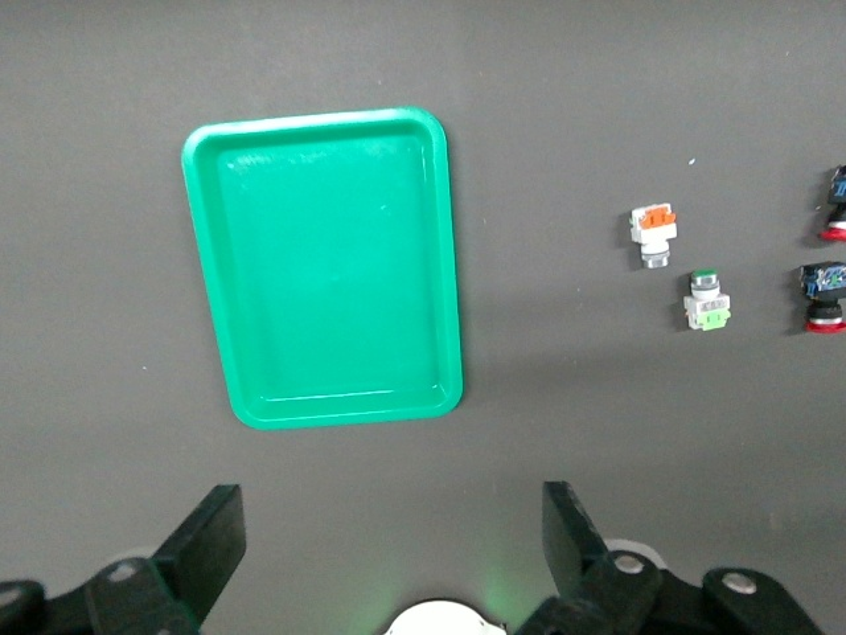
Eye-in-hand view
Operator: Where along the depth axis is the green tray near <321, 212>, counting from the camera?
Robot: 54.8 cm.
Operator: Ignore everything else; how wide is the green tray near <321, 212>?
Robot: 26.2 cm.
